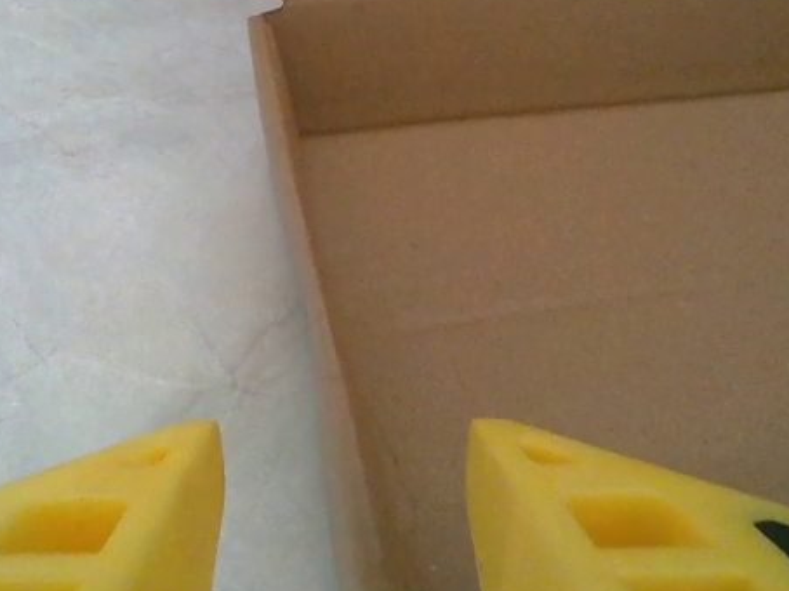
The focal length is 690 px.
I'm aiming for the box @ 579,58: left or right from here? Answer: right
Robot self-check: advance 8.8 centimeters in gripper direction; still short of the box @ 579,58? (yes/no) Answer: yes
